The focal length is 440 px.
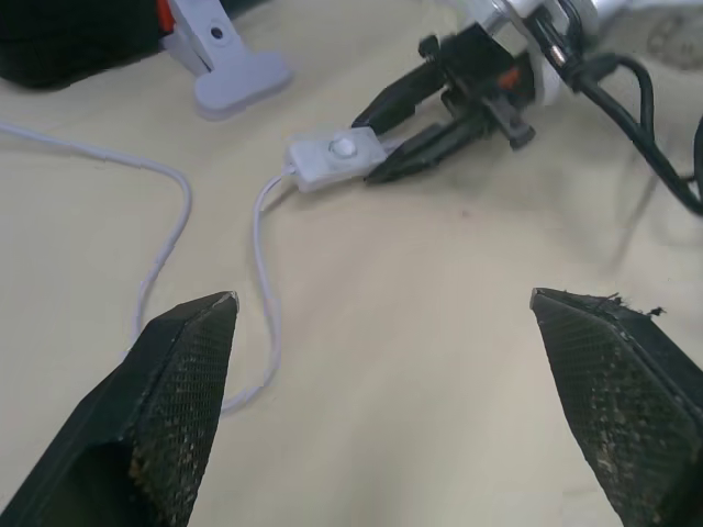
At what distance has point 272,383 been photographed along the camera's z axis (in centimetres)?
19.4

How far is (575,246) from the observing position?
258 mm

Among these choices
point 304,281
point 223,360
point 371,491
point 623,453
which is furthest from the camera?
point 304,281

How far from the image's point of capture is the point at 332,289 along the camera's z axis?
0.742ft

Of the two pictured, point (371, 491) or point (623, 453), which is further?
point (371, 491)

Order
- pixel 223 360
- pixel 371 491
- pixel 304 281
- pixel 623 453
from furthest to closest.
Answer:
pixel 304 281
pixel 371 491
pixel 223 360
pixel 623 453

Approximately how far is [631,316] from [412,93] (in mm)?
223

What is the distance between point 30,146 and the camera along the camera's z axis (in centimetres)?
25.7

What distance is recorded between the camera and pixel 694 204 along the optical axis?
24.7cm

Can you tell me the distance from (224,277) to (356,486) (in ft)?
0.39

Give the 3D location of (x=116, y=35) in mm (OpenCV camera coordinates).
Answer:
(-159, -156, 290)

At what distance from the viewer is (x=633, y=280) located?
250mm

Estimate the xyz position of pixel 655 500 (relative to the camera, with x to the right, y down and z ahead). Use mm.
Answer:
(45, 35, 63)

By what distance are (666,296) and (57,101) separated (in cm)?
39.6

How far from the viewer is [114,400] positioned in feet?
0.20

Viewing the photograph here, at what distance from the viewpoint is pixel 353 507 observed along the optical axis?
0.17 metres

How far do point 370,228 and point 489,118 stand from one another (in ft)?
0.30

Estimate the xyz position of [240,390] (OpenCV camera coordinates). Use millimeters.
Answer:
(-49, 55, 191)

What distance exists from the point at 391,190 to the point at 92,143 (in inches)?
7.36

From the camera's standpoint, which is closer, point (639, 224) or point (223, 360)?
point (223, 360)

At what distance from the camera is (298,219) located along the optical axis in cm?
24.8

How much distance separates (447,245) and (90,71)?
27.0cm
